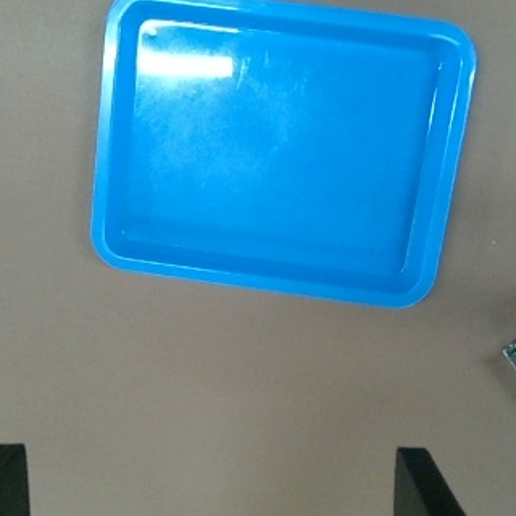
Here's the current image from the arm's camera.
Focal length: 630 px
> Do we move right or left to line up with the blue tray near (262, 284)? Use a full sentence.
In this image, the blue tray near (262, 284) sits on the gripper's right.
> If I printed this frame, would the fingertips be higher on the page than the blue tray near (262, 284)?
No.
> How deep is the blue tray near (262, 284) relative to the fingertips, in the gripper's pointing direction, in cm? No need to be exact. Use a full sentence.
Ignoring sideways offset, the blue tray near (262, 284) is ahead of the fingertips along the tool axis by 44 cm.
